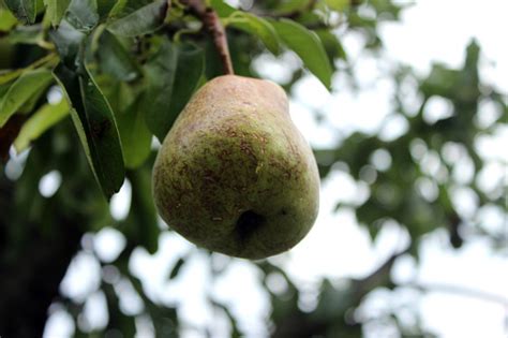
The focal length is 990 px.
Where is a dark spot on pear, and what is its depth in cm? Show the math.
Location: (249, 224)
Edge pixels: (238, 235), (260, 215)
Apparent size = sqrt((260 - 238)^2 + (235 - 215)^2) = 30 px
Real size ≈ 1.3 cm
Depth = focal length * real size / apparent size = 990 * 1.3 / 30 = 42.9 cm
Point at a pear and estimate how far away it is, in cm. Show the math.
Location: (238, 172)
Edge pixels: (219, 77), (255, 258)
Apparent size = sqrt((255 - 219)^2 + (258 - 77)^2) = 185 px
Real size ≈ 7.9 cm
Depth = focal length * real size / apparent size = 990 * 7.9 / 185 = 42.3 cm
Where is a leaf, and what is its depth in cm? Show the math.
Location: (94, 127)
Edge pixels: (62, 63), (118, 190)
Apparent size = sqrt((118 - 62)^2 + (190 - 63)^2) = 139 px
Real size ≈ 6.1 cm
Depth = focal length * real size / apparent size = 990 * 6.1 / 139 = 43.4 cm
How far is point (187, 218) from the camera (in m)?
0.421
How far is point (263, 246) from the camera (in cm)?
44.6
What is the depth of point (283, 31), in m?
0.551
